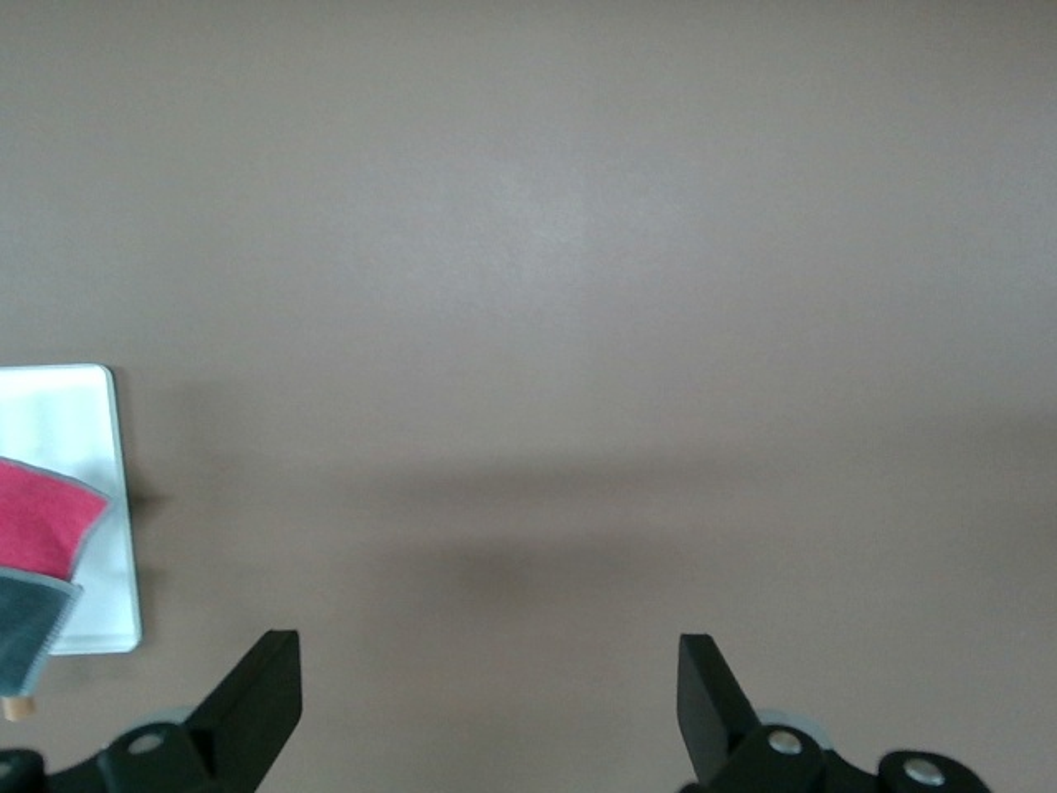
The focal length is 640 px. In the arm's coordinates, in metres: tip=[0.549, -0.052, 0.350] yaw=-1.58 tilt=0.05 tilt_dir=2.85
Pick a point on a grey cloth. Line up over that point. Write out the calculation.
Grey cloth: at (38, 602)
Spot straight below the gripper: (527, 421)
Offset right in the picture ≈ -0.335 m
Offset up in the picture ≈ -0.102 m
Picture right, in the arm's axes = (cos(yaw), sin(yaw)) = (cos(-1.58), sin(-1.58)) = (-0.009, -1.000)
Picture up, in the arm's axes = (-sin(yaw), cos(yaw)) = (1.000, -0.009)
Move = offset right · picture right + offset up · picture up = -0.335 · (-0.009, -1.000) + (-0.102) · (1.000, -0.009) = (-0.099, 0.336) m
Target = tip + move = (0.549, -0.052) + (-0.099, 0.336) = (0.450, 0.284) m
Distance to move = √((-0.099)² + 0.336²) = 0.350 m
Lined up to begin with (within 0.02 m)? 0.350 ≥ 0.02, so no
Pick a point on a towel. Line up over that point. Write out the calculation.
Towel: at (50, 511)
Spot straight below the gripper: (527, 421)
Offset right in the picture ≈ -0.337 m
Offset up in the picture ≈ -0.045 m
Picture right, in the arm's axes = (cos(yaw), sin(yaw)) = (cos(-1.58), sin(-1.58)) = (-0.009, -1.000)
Picture up, in the arm's axes = (-sin(yaw), cos(yaw)) = (1.000, -0.009)
Move = offset right · picture right + offset up · picture up = -0.337 · (-0.009, -1.000) + (-0.045) · (1.000, -0.009) = (-0.042, 0.337) m
Target = tip + move = (0.549, -0.052) + (-0.042, 0.337) = (0.507, 0.285) m
Distance to move = √((-0.042)² + 0.337²) = 0.340 m
Lined up to begin with (within 0.02 m)? 0.340 ≥ 0.02, so no
